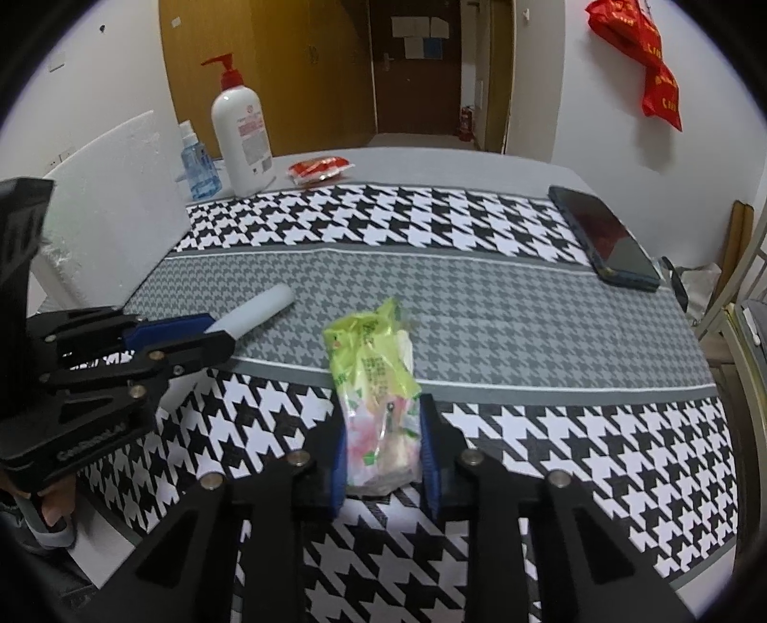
Operator: If this camera image were flipped horizontally twice, which side of the red packet @ (319,170) would the dark phone be on: right or left?
Robot: right
Operator: Which way should I push the white pump bottle @ (242,139) to get it closer to the dark phone: right or left, from the camera's view?
Robot: right
Operator: If the green snack packet @ (377,379) and the small blue bottle @ (197,168) traded places, would the green snack packet @ (377,379) end up to the right or left of the small blue bottle @ (197,168)?
Robot: left
Operator: If a sensor reports each object's distance from the lens in meters, which reading would be higher, the green snack packet @ (377,379) or the white pump bottle @ (242,139)?
Robot: the white pump bottle
Operator: Looking from the camera, where would a wedge on the small blue bottle @ (197,168) stop it from drifting sideways into the green snack packet @ (377,379), left or right?
Robot: right
Operator: Judging sizes from this photo as if everything were the same distance away, would you underestimate or overestimate the size of the green snack packet @ (377,379) relative to the dark phone?
Robot: overestimate
